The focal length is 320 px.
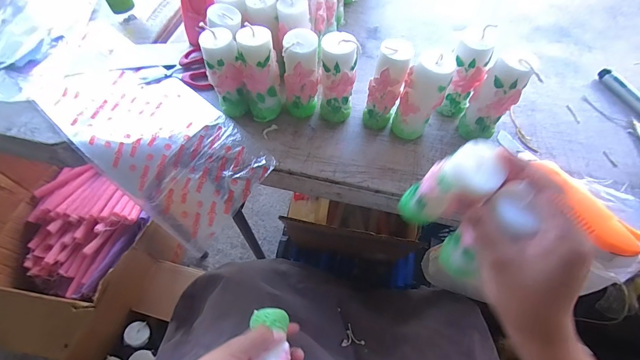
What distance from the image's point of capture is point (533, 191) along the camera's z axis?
9.05 inches

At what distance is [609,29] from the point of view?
1.716 feet

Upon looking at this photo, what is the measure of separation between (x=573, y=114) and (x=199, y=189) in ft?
1.600

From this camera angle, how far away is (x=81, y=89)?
1.480 feet

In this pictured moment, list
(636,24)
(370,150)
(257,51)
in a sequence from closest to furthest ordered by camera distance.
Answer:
(257,51) → (370,150) → (636,24)

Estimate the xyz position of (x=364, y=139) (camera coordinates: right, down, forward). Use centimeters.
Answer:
(5.7, -5.2, 41.2)

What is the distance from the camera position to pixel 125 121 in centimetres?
42.3

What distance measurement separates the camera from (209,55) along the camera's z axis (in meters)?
0.349

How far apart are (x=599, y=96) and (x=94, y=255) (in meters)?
1.077

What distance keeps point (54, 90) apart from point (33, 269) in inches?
24.69

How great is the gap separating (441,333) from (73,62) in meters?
0.657

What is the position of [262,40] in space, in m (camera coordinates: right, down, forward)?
(-0.060, -0.147, 0.343)

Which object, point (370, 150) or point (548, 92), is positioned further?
point (548, 92)

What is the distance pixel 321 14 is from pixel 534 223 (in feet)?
1.183

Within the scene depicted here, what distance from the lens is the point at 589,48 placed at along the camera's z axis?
1.639 feet

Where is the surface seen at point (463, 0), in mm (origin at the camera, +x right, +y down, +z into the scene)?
(264, -330, 598)

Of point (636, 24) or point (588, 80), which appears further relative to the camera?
point (636, 24)

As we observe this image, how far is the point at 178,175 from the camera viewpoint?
396mm

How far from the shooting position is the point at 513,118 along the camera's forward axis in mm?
421

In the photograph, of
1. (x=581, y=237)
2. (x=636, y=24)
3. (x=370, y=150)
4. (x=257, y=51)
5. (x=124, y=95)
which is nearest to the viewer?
(x=581, y=237)

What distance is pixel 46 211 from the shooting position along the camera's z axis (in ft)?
2.823

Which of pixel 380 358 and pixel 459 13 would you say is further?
pixel 459 13

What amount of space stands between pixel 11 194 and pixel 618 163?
1222mm
